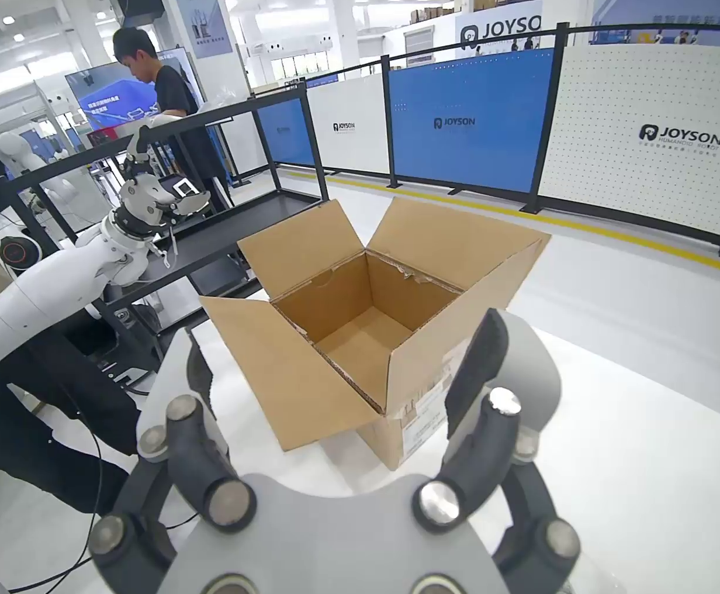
What's the range from the camera to the cardboard box at <411, 299>? [meters] A rough figure will do.
Answer: 0.5
So how far away from us is the white table at <572, 392> in this picture? [meters] A rough figure will do.
Answer: 0.4
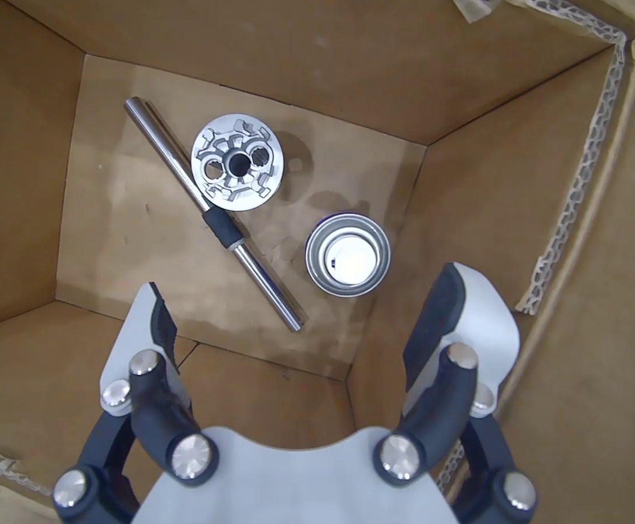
What's the range from the camera to the steel rod at <209, 212>? [meters] A rough figure will do.
Answer: 0.2
So how far away from us is pixel <271, 428> in this picture? [meters] A rough figure will do.
Answer: 0.2
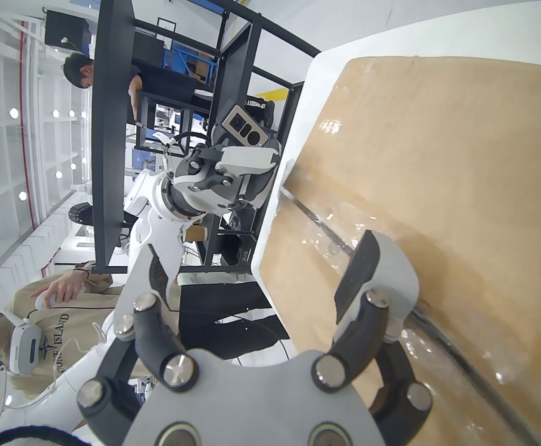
What's the range from the camera to pixel <280, 56>? [meters] A rough figure will do.
Answer: 1.6
So how far away from us is the tape at <312, 220> in this picture? [meters] A rough figure will do.
Answer: 0.2
